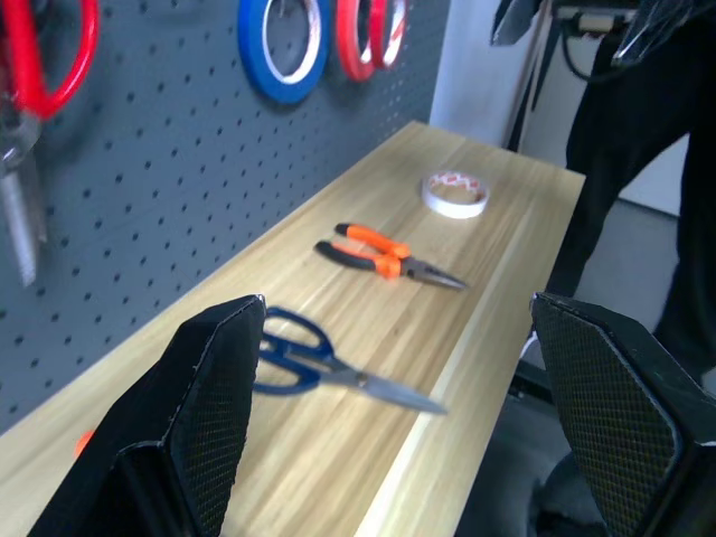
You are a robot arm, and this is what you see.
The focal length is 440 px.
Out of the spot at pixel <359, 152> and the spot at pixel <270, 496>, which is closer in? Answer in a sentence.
In the comparison between the spot at pixel <359, 152> and the spot at pixel <270, 496>, the closer to the camera is the spot at pixel <270, 496>.
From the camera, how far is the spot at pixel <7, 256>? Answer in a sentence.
From where the picture was taken, the spot at pixel <7, 256> is about 25.3 centimeters away.
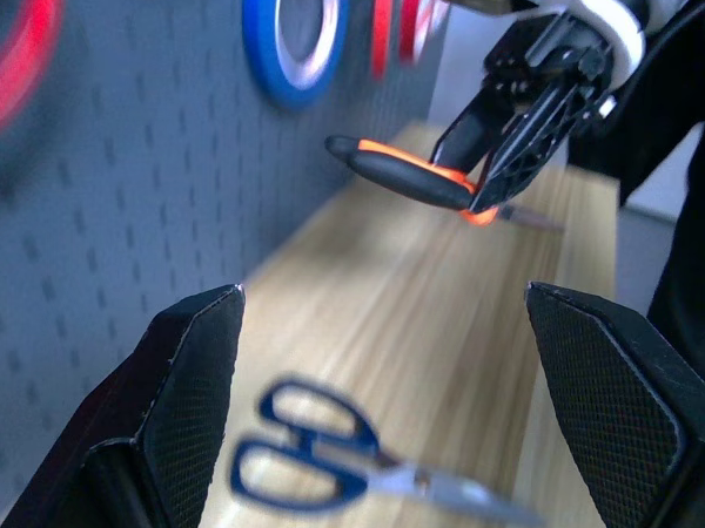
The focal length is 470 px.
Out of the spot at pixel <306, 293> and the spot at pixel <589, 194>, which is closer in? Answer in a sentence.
In the comparison between the spot at pixel <306, 293> and the spot at pixel <589, 194>, the closer to the camera is the spot at pixel <306, 293>.
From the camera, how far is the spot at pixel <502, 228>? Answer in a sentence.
From where the picture was taken, the spot at pixel <502, 228> is about 47.4 centimeters away.
